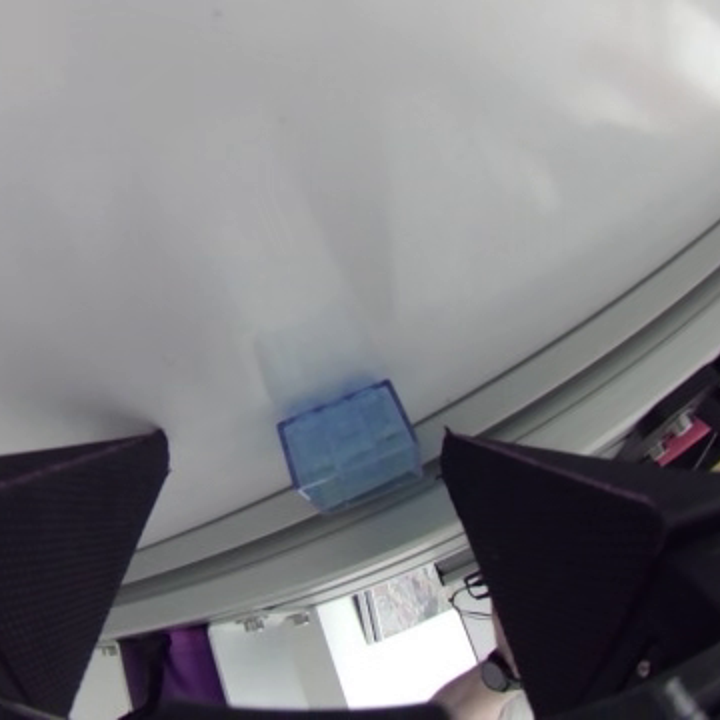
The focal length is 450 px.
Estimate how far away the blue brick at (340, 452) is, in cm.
11.2
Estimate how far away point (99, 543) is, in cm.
7.3
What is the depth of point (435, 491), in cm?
13.5
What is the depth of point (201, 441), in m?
0.120
